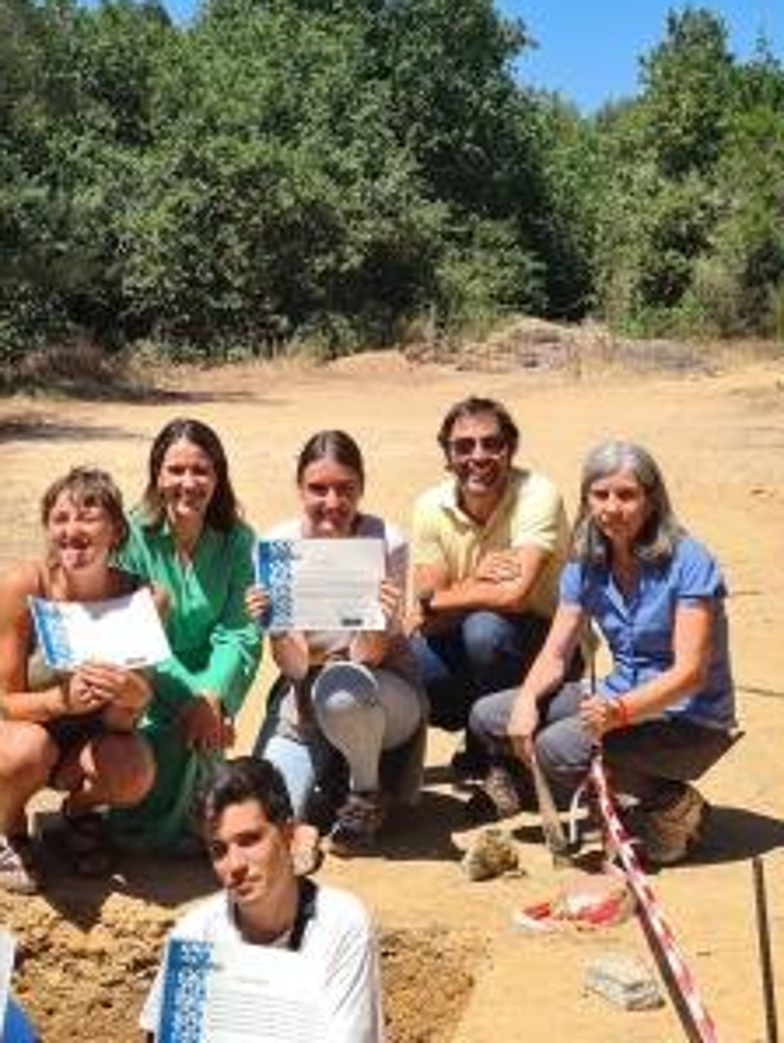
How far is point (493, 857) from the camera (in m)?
5.12
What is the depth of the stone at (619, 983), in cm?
432.0
